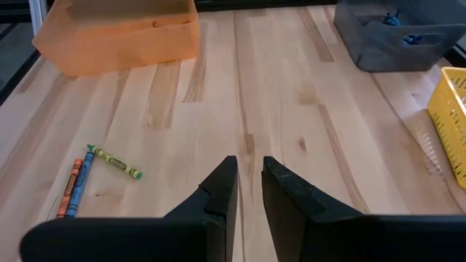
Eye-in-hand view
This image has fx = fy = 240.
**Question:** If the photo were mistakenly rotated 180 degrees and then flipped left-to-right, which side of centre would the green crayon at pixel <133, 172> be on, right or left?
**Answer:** Left.

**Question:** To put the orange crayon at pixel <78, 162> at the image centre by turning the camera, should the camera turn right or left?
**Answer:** Left.

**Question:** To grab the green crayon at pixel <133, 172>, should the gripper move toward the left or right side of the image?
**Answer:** Left.

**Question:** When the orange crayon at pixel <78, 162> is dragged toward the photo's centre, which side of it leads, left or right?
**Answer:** Right.

